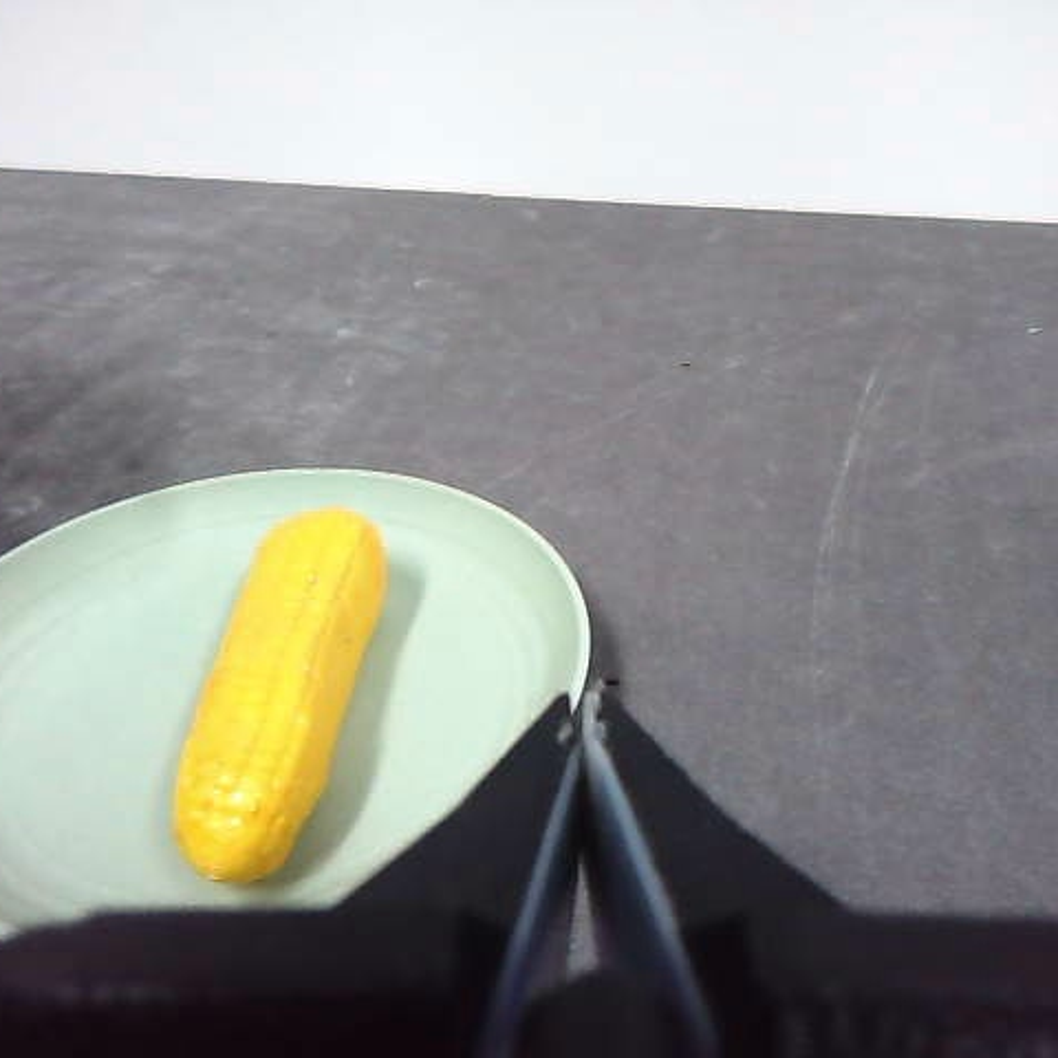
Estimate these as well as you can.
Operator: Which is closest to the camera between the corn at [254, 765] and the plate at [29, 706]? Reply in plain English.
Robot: Between the corn at [254, 765] and the plate at [29, 706], the one closer to the camera is the corn.
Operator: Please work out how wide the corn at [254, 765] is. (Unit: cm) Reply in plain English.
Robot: The real-world width of the corn at [254, 765] is close to 3.7 centimetres.
